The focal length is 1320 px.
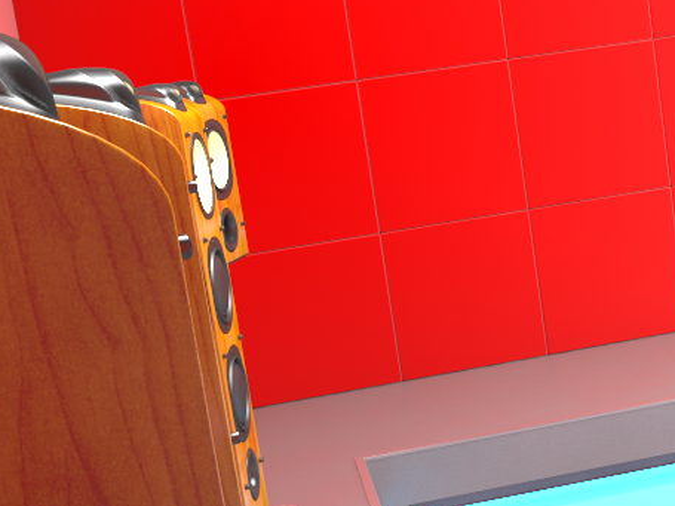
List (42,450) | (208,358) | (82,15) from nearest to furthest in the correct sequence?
(42,450), (208,358), (82,15)

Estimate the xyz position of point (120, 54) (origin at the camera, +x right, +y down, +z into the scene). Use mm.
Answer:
(-662, -615, 4173)

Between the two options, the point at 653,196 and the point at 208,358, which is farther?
the point at 653,196

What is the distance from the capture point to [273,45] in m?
4.21

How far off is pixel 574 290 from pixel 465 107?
0.72m

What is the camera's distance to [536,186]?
432cm

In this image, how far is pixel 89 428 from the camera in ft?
1.51

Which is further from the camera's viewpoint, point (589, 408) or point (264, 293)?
point (264, 293)

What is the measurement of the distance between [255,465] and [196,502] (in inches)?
84.1

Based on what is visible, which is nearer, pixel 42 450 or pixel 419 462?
pixel 42 450

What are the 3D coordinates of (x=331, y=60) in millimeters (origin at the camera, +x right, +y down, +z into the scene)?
(-17, -615, 4225)

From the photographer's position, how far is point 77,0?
4.14 m

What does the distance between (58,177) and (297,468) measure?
3.19 metres

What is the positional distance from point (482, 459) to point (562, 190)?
1126mm

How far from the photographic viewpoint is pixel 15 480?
1.49 ft

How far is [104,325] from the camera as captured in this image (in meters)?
0.46

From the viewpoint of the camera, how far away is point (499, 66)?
4.26 metres

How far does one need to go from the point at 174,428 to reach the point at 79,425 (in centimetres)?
3

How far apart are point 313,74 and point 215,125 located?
1254 mm

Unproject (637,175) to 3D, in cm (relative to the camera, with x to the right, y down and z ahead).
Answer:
(101, -26, 434)

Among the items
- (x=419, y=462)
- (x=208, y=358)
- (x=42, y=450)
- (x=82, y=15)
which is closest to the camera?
(x=42, y=450)

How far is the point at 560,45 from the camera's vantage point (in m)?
4.27

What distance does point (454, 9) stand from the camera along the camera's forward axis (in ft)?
13.9
